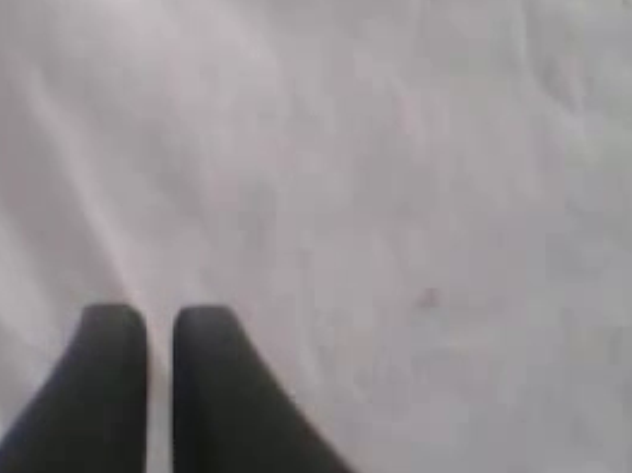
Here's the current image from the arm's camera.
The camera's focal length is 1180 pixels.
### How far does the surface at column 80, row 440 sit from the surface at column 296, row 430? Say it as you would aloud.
Two centimetres.

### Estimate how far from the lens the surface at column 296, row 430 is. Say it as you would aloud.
Ten centimetres.

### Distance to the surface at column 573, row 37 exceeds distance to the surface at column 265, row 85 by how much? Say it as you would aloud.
Four centimetres.

